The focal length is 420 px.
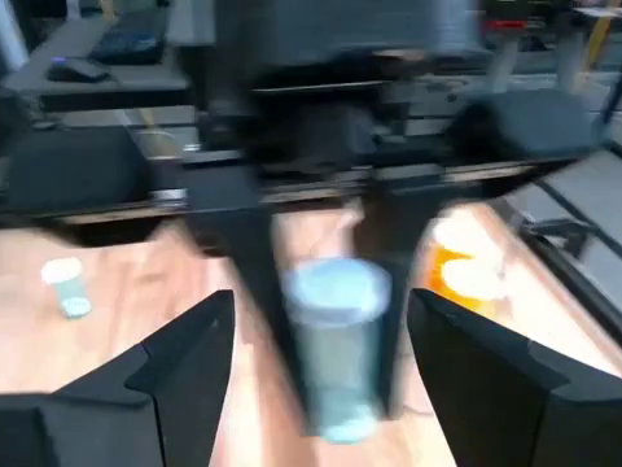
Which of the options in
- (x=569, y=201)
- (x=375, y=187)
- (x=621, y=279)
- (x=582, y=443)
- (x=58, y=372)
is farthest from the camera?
(x=569, y=201)

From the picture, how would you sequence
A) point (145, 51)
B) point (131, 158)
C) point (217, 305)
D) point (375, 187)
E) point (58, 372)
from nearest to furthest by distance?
point (217, 305), point (131, 158), point (375, 187), point (58, 372), point (145, 51)

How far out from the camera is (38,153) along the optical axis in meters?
0.11

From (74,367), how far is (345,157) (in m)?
0.36

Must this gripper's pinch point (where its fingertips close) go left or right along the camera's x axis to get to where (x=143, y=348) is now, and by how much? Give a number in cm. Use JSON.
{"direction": "left", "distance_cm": 3.3}

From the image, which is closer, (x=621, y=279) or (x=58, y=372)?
(x=58, y=372)

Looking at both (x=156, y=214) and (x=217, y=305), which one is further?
(x=156, y=214)

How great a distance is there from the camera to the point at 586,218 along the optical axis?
2143 millimetres

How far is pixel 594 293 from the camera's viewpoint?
472 millimetres

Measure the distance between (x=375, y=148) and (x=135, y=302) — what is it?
376 mm

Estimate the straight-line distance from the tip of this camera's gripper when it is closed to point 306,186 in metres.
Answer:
0.05

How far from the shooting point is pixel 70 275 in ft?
1.28

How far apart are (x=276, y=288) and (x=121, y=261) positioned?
42.3 cm

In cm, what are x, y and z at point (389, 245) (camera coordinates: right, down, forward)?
(2.7, 0.4, 14.5)

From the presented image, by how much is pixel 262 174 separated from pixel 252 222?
0.02m

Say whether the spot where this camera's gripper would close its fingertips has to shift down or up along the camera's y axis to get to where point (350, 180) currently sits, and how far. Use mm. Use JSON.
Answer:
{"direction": "up", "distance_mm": 36}

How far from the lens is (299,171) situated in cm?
13.7

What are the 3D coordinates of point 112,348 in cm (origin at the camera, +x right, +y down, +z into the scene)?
(-19.2, 11.1, 39.2)

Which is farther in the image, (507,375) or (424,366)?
(424,366)

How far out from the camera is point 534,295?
482 millimetres

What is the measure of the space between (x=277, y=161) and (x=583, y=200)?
2592 mm

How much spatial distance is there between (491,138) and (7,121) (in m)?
0.52

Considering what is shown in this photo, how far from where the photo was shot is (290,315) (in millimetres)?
121

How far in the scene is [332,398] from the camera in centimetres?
12.2

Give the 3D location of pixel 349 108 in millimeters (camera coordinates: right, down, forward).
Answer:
(12, -39, 132)

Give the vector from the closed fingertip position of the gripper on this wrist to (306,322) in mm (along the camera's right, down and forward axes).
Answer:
(-6, 6, 7)

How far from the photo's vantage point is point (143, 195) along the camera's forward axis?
123mm
